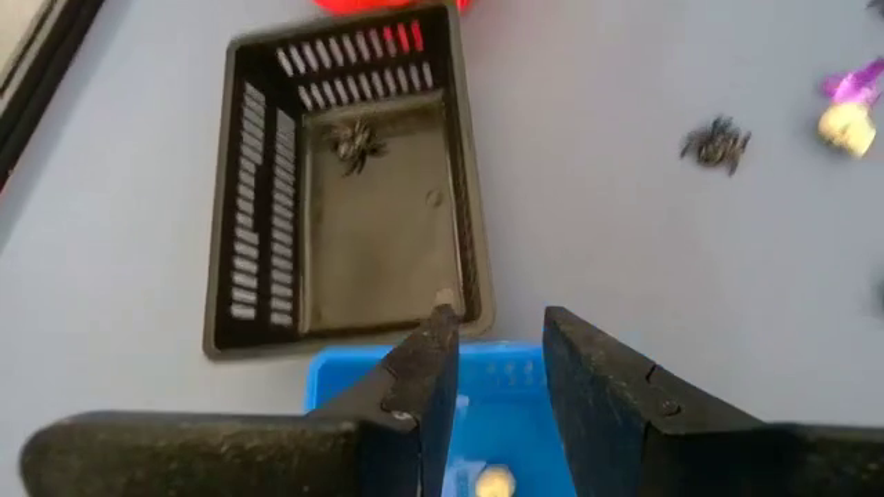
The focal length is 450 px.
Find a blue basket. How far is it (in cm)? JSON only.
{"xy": [504, 434], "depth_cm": 19.5}
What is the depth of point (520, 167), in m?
0.232
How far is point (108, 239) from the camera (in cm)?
26.1
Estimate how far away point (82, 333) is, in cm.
24.6
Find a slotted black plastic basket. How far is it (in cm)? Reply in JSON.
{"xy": [369, 66], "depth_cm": 23.1}
